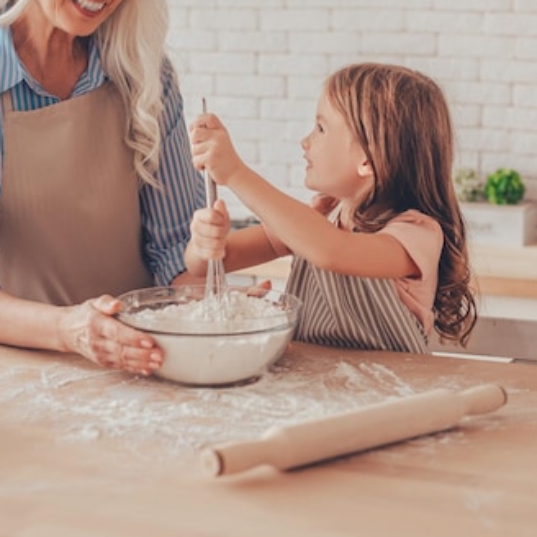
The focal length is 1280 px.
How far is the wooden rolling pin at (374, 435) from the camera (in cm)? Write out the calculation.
Endpoints: (206, 468), (507, 391)
True size ≈ 39.7 cm
Size in pixels = √((507 − 206)² + (468 − 391)²) = 311 px
Distance from the camera = focal length × true size ÷ size in pixels = 1280 × 39.7 ÷ 311 = 163.4 cm
